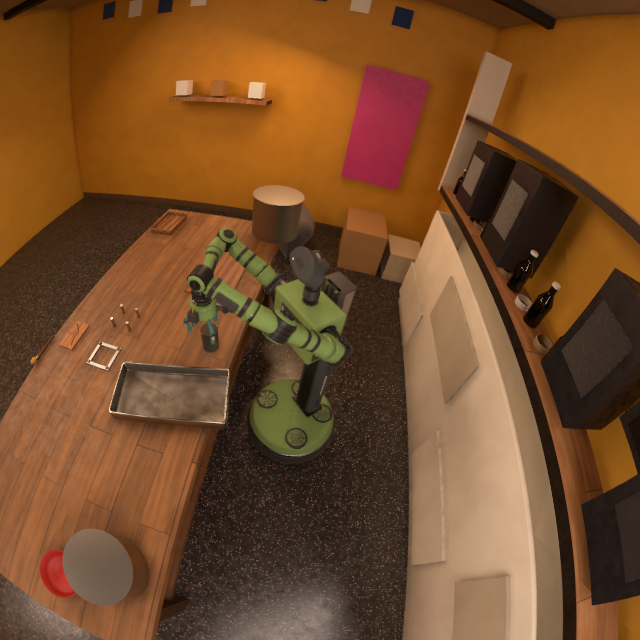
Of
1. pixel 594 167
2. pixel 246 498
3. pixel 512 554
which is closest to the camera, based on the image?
pixel 512 554

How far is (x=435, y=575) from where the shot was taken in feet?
3.94

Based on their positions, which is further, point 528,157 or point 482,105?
point 482,105

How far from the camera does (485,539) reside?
98.4 centimetres

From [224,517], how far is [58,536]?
1067 mm

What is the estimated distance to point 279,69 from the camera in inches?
106.45

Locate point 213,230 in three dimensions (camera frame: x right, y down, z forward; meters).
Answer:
(-0.771, -0.648, 2.147)

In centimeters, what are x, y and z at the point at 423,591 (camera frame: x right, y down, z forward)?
(56.8, 149.0, 122.6)

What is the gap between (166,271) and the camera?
1.76 m

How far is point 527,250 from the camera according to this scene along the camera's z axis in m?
1.40

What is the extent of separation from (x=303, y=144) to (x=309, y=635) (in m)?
4.40

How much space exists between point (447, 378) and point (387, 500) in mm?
904

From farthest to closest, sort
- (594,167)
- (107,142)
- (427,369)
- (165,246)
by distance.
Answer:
1. (107,142)
2. (427,369)
3. (165,246)
4. (594,167)

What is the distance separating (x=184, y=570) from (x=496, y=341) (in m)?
2.42

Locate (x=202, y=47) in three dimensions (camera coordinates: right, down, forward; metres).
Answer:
(-1.340, -3.108, 2.499)

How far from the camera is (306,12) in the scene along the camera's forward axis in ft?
7.23

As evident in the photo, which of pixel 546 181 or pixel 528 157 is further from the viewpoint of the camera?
pixel 528 157

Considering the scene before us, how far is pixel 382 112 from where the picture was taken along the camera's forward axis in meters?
2.92

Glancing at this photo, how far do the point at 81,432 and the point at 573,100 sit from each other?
3185 mm

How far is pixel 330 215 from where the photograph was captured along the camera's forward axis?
12.979ft

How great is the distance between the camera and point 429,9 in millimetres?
2006

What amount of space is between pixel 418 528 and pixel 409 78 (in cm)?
396.7

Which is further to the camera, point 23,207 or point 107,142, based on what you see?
point 107,142
